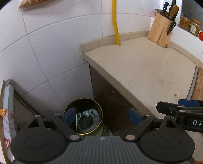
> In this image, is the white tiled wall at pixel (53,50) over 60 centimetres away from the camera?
nope
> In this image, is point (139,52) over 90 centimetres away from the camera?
nope
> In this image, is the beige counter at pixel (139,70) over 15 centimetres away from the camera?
yep
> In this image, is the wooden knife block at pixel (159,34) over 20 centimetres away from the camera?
yep
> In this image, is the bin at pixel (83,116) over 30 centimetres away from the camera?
yep
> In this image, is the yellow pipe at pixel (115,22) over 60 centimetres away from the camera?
nope
